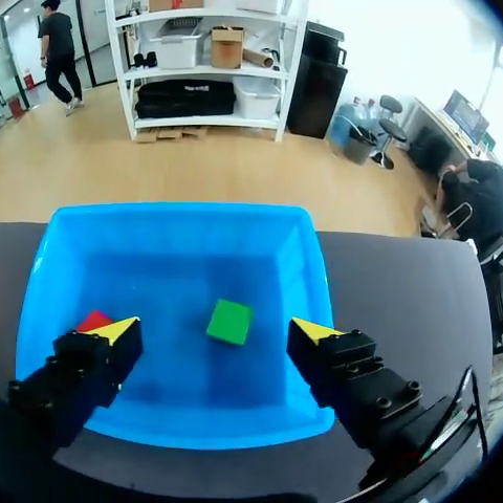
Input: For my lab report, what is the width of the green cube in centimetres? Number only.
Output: 3.2
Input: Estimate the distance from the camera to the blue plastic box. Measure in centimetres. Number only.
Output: 21.5
